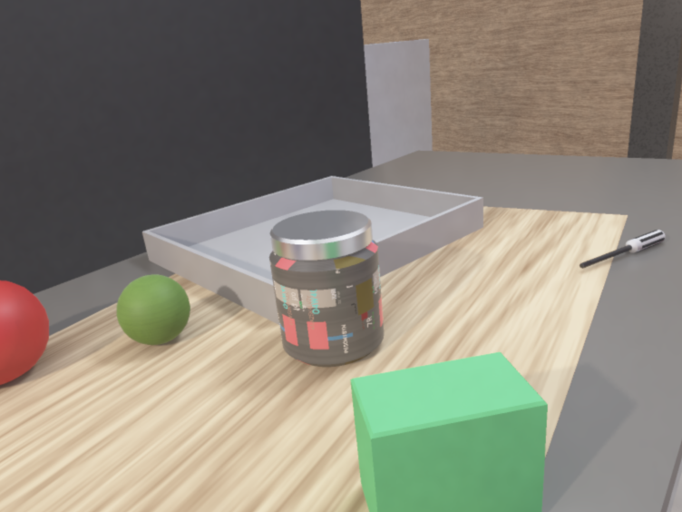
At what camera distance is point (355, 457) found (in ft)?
0.95

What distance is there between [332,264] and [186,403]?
13.5cm

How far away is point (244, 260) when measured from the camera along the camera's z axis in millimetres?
590

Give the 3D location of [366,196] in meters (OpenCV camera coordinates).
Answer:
(0.036, -0.084, 0.747)

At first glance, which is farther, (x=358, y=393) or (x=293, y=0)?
(x=293, y=0)

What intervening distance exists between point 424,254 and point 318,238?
238 millimetres

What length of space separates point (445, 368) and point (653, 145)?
56.84 inches

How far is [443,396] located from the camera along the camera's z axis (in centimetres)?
22.8

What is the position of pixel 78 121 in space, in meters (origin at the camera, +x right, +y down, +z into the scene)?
(-0.348, -0.179, 0.699)

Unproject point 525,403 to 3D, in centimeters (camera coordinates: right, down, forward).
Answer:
(7.6, 6.1, 21.9)

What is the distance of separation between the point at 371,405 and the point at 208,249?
0.45m

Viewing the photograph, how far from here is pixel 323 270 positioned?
1.127 feet

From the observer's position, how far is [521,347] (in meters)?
0.38

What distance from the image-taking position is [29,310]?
38.5cm

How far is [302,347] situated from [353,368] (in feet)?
0.13

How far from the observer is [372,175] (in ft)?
3.10

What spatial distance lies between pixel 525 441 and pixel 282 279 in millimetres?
189

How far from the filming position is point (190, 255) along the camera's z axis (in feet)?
1.75

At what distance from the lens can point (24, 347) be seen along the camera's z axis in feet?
1.23
